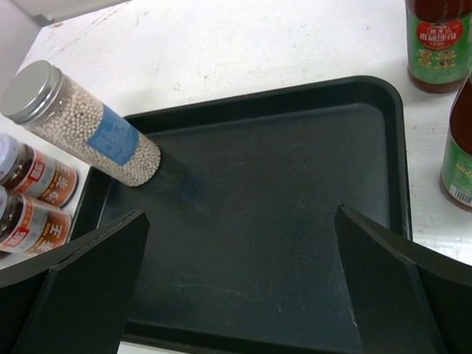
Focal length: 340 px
Tell me how wide the jar located at (43, 100) is. A rough figure will do.
0.06 metres.

Find the distance between the jar located at (43, 100) and the black tray located at (242, 282). A rough figure will do.
0.22 metres.

